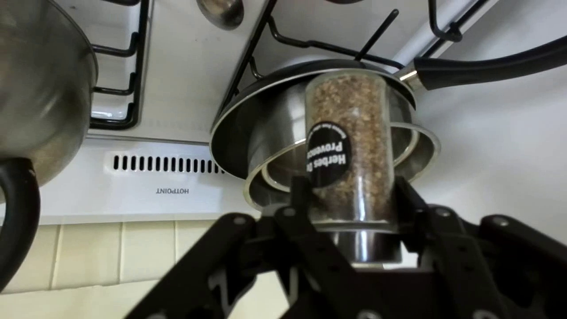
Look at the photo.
Q1. Camera-to-stovetop near (185, 71) range? Tell me briefly.
A1. About 39.0cm.

Q2. Say the depth of pixel (312, 52). Tell me briefly.
A2. It's about 39.3cm away.

Q3. What distance separates pixel (341, 134) from the camera? Tell me briefly.
A3. Roughly 15.2cm from the viewpoint.

Q4. Guess how far pixel (478, 140) is from the lens. Tell me briefly.
A4. Estimated at 47.2cm.

Q5. Find the distance between pixel (254, 161) and the camera. Tell me briefly.
A5. The camera is 31.5cm from pixel (254, 161).

